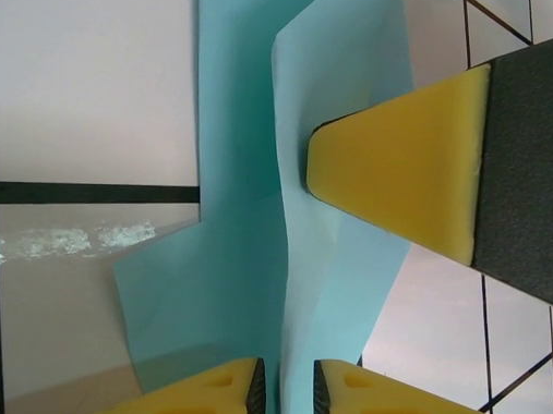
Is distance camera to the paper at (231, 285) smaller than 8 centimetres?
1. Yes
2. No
2
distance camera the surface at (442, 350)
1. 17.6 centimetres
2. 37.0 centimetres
1
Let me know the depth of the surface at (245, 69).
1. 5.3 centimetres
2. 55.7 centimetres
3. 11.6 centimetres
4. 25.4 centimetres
3
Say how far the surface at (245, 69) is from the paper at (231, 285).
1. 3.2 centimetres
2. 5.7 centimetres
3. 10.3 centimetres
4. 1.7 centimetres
2
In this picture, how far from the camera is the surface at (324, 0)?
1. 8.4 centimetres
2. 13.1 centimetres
2
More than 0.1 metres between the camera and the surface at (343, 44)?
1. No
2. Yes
2
